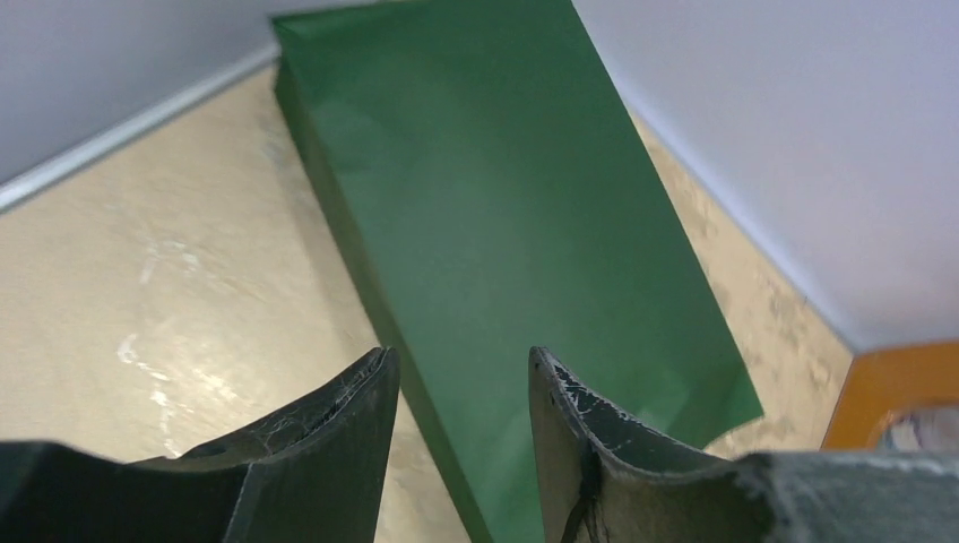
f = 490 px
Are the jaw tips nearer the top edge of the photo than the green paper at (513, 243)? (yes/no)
No

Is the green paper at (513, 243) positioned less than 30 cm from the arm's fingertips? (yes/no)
Yes

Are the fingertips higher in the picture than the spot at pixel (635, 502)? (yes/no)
Yes

